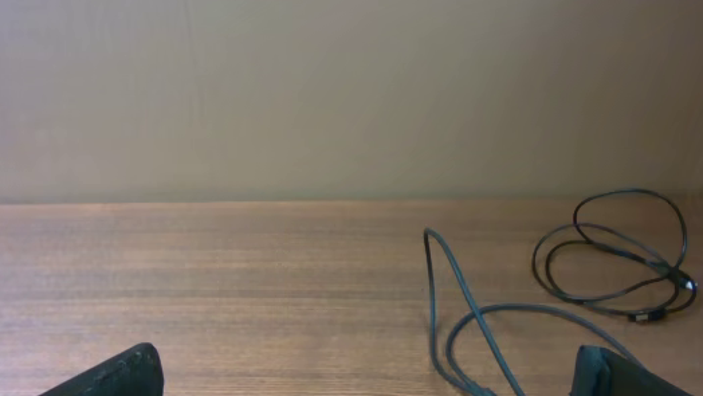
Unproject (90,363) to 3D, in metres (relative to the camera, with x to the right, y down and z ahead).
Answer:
(-0.210, 0.134, 0.357)

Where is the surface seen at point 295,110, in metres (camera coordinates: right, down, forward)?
(-0.075, -0.120, 0.607)

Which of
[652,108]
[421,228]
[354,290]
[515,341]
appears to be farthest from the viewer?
[652,108]

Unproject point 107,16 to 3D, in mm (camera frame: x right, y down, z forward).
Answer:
(-306, -228, 566)

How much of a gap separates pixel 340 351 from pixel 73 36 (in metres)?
0.53

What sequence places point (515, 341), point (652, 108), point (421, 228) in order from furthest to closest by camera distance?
point (652, 108) → point (421, 228) → point (515, 341)

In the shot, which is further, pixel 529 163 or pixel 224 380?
pixel 529 163

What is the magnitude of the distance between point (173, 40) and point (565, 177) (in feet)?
1.90

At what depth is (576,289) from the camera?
42.0 centimetres

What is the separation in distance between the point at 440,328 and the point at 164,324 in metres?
0.25

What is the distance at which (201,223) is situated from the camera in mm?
584

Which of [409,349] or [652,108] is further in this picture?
[652,108]

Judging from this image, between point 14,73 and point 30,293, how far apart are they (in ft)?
1.06

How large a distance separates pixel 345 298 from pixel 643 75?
1.654 ft

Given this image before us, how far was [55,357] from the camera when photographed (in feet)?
1.20

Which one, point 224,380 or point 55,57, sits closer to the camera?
point 224,380

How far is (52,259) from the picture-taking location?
20.18 inches

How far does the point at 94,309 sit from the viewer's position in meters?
0.42

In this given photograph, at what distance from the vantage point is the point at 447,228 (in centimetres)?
54.7

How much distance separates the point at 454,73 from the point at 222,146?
0.34 metres

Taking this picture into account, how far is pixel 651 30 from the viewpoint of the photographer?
0.55 m

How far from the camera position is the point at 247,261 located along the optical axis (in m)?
0.49

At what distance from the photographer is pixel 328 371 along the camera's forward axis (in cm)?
33.8
